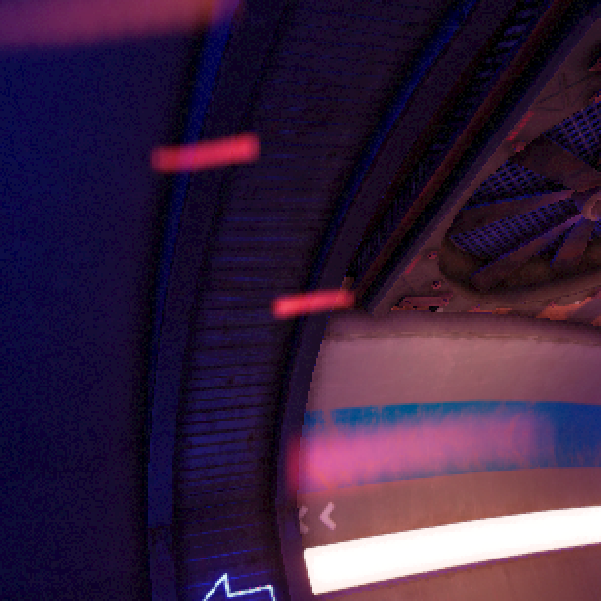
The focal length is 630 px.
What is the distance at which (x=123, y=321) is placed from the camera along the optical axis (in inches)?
362

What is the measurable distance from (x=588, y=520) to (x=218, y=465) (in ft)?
35.1

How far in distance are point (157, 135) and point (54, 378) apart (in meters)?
4.17

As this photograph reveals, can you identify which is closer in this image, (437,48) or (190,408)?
(437,48)

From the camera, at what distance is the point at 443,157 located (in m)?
7.46

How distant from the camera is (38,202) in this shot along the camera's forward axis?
295 inches

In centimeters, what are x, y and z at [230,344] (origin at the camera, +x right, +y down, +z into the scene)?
(-109, 64, 961)

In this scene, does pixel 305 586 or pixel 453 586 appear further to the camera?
pixel 453 586

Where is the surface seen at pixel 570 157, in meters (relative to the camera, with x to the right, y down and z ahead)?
(3.31, -1.80, 7.86)

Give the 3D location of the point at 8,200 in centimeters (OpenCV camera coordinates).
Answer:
(-352, -121, 734)

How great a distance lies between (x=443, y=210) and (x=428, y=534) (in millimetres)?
7945

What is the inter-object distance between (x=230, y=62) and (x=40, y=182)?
3101 mm

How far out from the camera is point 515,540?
48.0 ft

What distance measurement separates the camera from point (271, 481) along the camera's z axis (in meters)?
11.0

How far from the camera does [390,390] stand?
11880 mm

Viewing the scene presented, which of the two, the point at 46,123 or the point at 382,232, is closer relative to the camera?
the point at 46,123

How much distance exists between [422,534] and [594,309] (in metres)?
5.98

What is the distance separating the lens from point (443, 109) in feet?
24.8

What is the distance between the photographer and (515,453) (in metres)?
14.3

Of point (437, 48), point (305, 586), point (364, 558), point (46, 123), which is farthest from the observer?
point (364, 558)

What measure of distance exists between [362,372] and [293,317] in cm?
223

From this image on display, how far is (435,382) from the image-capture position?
40.4 feet

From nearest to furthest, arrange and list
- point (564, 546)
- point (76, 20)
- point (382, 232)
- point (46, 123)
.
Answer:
point (76, 20), point (46, 123), point (382, 232), point (564, 546)
